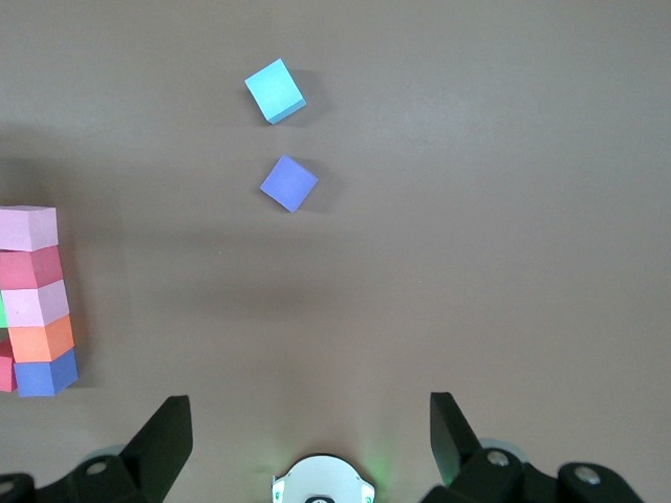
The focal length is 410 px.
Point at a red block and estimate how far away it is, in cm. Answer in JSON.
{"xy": [24, 269], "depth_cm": 61.4}
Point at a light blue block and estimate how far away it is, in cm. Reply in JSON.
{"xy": [276, 93], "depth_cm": 55.6}
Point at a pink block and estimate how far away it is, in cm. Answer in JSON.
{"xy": [28, 230], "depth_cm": 60.4}
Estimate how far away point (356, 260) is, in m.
0.662
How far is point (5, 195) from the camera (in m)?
0.656
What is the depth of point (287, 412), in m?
0.723
